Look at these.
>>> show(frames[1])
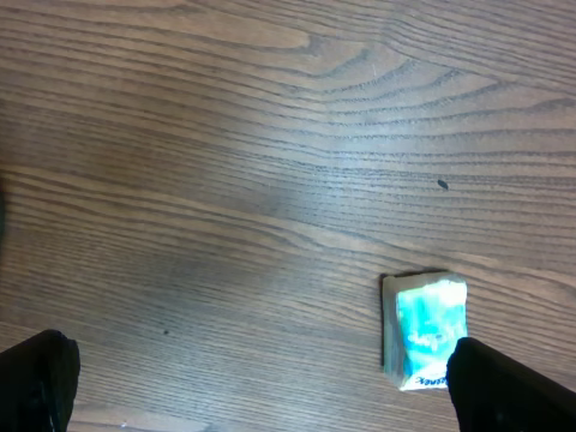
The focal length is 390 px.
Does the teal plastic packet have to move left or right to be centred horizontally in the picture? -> left
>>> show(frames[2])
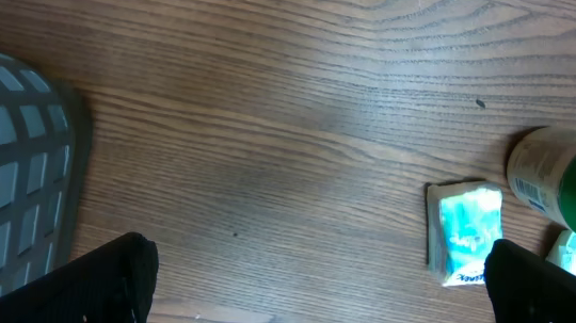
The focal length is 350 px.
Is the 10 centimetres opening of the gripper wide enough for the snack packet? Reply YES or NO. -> YES.
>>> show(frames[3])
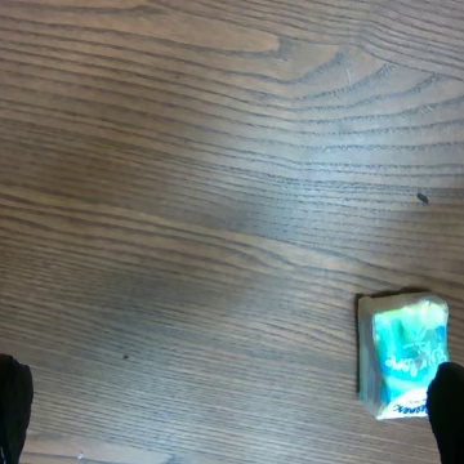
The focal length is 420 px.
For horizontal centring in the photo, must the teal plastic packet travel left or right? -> left
